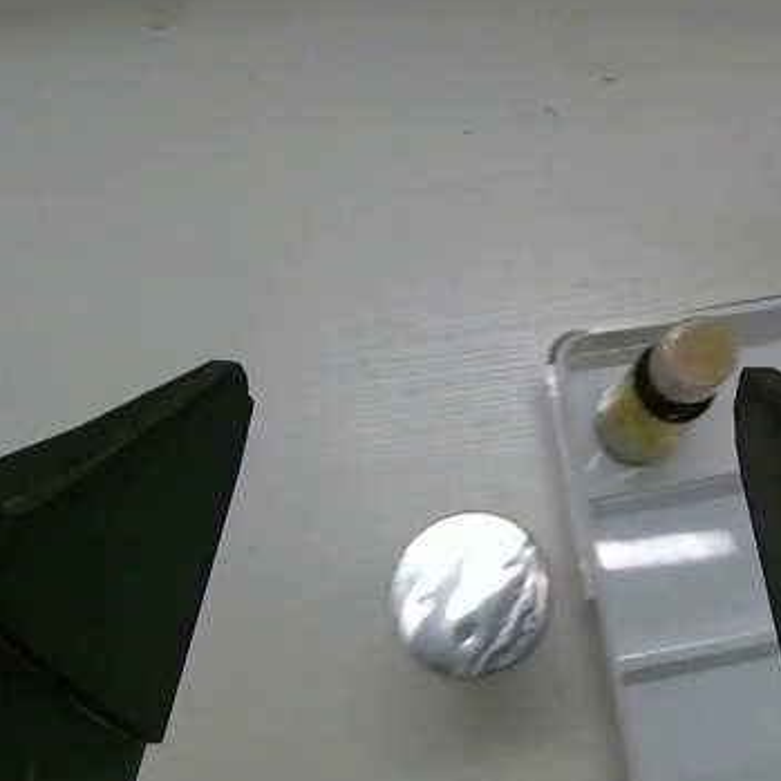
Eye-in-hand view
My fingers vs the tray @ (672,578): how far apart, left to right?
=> Around 0.084 metres to the right.
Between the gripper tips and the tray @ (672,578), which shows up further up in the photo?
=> The gripper tips are further up in the photo.
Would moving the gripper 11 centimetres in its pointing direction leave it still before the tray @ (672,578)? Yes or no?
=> No
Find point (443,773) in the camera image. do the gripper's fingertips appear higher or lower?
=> The gripper's fingertips are higher in the camera image.
